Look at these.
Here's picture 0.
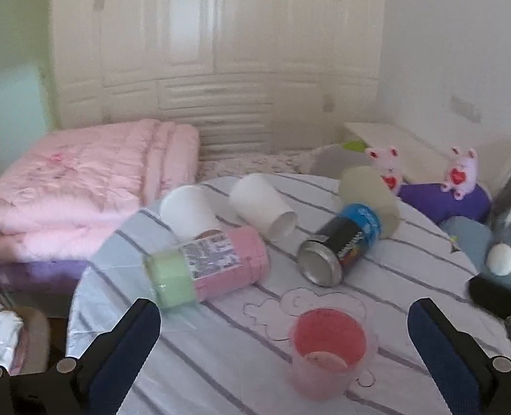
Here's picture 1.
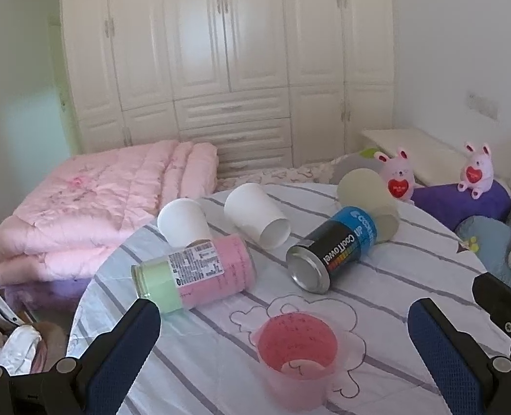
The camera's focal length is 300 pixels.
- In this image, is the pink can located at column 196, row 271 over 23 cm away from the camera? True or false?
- True.
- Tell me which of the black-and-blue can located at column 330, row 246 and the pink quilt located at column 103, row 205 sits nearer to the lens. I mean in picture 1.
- Checking the black-and-blue can located at column 330, row 246 against the pink quilt located at column 103, row 205, the one with less depth is the black-and-blue can.
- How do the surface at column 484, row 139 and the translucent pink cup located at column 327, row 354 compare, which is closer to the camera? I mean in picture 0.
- Of the surface at column 484, row 139 and the translucent pink cup located at column 327, row 354, the shallower in depth is the translucent pink cup located at column 327, row 354.
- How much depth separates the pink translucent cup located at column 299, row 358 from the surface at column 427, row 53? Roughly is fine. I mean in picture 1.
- Subtracting the depth of the pink translucent cup located at column 299, row 358 from that of the surface at column 427, row 53 gives 115 cm.
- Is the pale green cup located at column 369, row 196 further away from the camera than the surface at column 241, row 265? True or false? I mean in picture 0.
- True.
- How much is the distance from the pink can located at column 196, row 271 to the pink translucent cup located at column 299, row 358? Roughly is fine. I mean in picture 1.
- From the pink can located at column 196, row 271 to the pink translucent cup located at column 299, row 358 it is 14 cm.
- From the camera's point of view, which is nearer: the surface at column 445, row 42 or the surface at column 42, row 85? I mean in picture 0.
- When the surface at column 445, row 42 and the surface at column 42, row 85 are compared by distance to the camera, the closer is the surface at column 445, row 42.
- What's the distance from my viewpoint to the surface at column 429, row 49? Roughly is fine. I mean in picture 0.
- The surface at column 429, row 49 sits 133 cm from the camera.
